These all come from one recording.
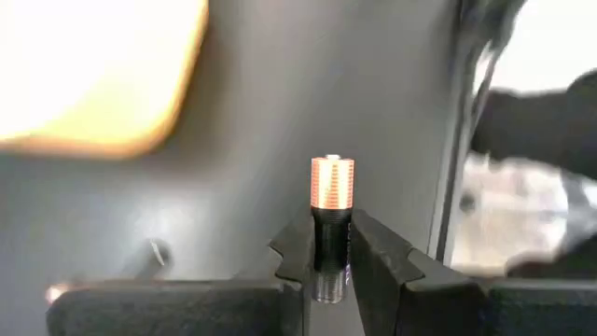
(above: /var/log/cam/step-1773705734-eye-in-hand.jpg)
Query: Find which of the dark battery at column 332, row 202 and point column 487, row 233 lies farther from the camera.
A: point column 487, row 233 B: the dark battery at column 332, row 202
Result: A
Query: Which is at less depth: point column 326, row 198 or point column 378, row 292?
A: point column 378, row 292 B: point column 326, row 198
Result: A
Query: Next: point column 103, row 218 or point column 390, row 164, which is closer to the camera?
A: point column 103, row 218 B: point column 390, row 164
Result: A
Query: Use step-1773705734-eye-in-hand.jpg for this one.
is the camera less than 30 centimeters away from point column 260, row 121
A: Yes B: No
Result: A
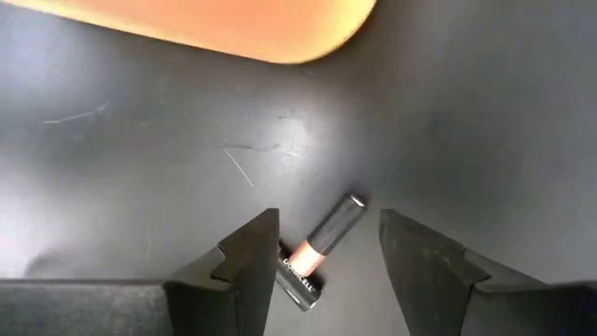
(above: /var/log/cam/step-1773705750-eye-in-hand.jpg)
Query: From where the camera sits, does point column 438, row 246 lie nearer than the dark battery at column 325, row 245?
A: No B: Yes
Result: B
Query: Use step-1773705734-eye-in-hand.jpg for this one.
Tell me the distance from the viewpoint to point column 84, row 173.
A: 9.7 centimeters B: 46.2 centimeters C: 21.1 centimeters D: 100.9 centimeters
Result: C
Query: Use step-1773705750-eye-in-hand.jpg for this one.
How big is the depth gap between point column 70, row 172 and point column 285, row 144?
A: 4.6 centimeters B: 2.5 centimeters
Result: A
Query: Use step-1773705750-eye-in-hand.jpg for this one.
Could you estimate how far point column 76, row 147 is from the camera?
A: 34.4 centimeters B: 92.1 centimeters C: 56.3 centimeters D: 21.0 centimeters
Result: D
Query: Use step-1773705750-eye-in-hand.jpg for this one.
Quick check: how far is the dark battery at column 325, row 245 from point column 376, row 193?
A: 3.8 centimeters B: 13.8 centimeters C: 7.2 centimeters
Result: A
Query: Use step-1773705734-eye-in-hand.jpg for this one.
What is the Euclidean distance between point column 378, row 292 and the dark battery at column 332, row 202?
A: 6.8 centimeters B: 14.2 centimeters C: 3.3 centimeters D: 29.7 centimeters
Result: C
